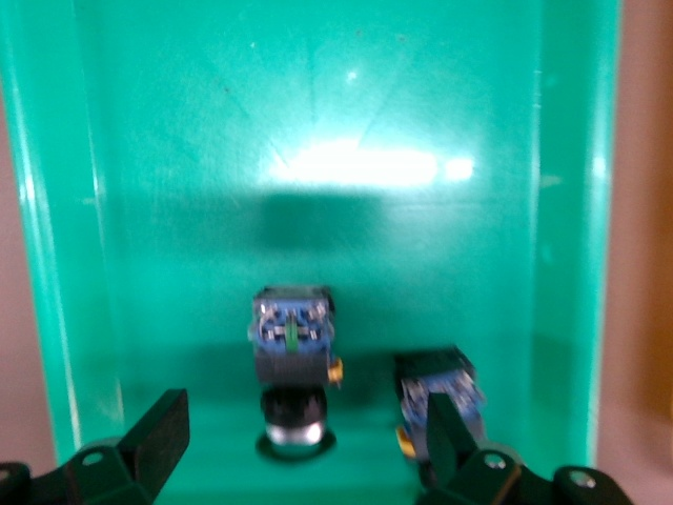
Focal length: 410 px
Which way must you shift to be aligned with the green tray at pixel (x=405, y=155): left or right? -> right
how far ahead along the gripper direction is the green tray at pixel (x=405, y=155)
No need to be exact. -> 4 cm
